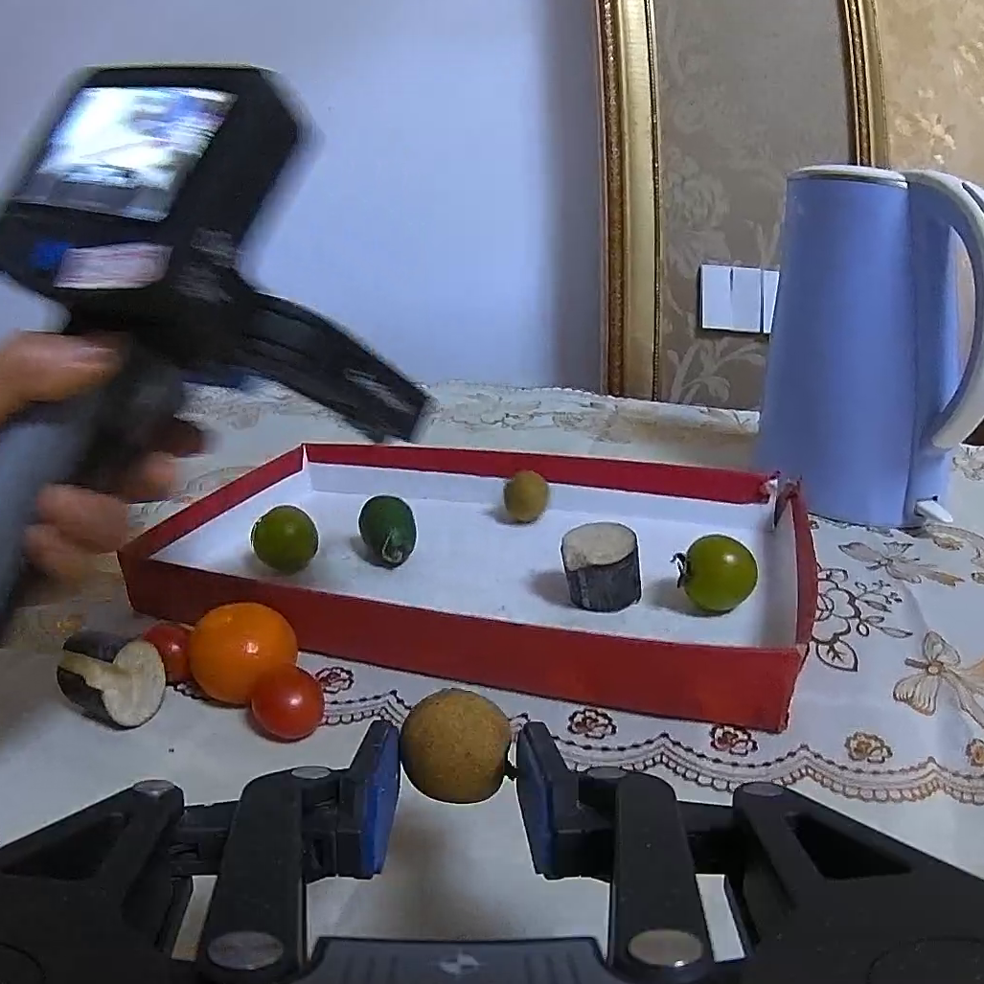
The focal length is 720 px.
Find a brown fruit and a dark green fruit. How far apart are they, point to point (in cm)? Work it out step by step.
Brown fruit: pixel (456, 735), depth ≈ 12.7 cm
Dark green fruit: pixel (387, 528), depth ≈ 36.7 cm
Gap in the image plane ≈ 6.3 cm
Depth gap = 36.7 - 12.7 = 24.0 cm
Total distance = sqrt(gap in the image plane^2 + depth gap^2) = sqrt(6.3^2 + 24.0^2) = 24.8 cm
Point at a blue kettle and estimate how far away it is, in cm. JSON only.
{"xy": [872, 402], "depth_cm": 38.4}
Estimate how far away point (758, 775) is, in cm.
22.2
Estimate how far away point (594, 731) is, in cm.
25.3
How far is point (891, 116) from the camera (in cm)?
75.4
